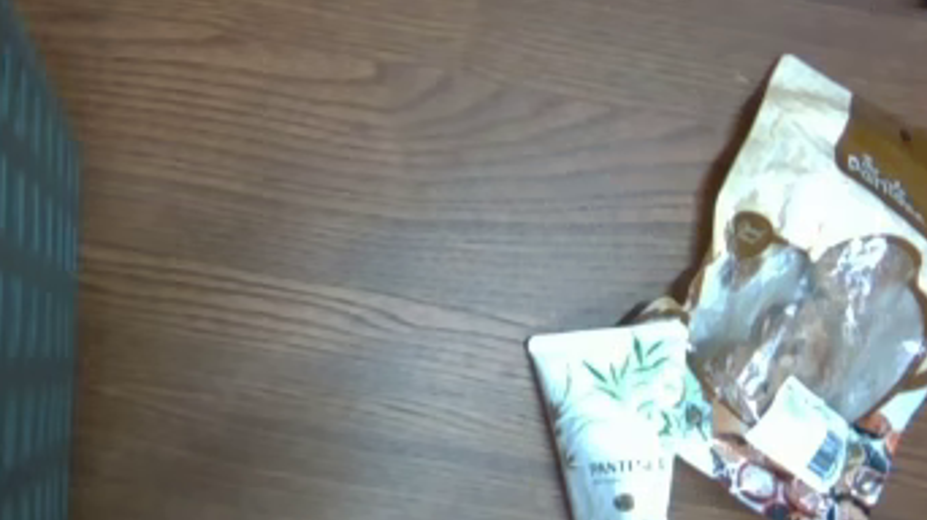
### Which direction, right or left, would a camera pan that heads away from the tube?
Left.

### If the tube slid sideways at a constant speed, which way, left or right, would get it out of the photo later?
Left.

